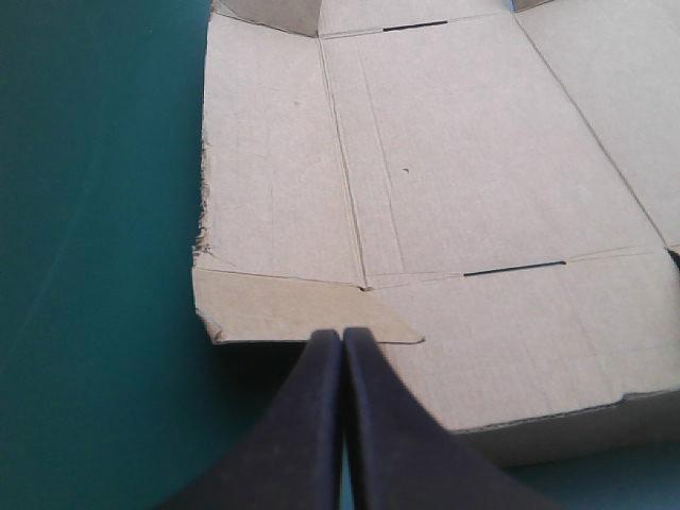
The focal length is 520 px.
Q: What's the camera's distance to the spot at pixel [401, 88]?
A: approx. 42.3 cm
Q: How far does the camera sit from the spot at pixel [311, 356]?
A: approx. 10.1 cm
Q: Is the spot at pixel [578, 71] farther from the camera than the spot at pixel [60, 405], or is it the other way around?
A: the spot at pixel [578, 71]
